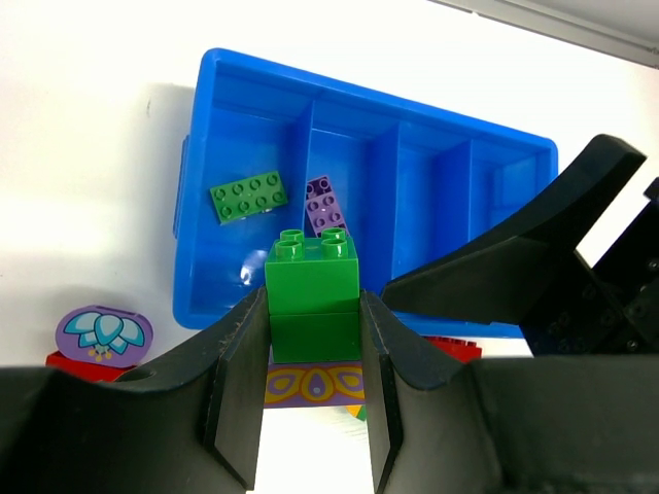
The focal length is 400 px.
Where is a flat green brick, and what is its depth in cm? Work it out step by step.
Pixel: (248, 192)
Endpoints: (214, 206), (283, 187)
Apparent size = √((283 - 214)² + (206 - 187)²) = 72 px
Real size ≈ 6.2 cm
Distance = focal length × real size / apparent size = 400 × 6.2 / 72 = 34.4 cm
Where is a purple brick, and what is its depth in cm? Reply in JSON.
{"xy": [327, 203], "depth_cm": 36.5}
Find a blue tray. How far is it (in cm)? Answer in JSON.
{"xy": [196, 185], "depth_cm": 27.4}
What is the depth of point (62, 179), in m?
0.315
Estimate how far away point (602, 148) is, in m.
0.167
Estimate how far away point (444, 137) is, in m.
0.391
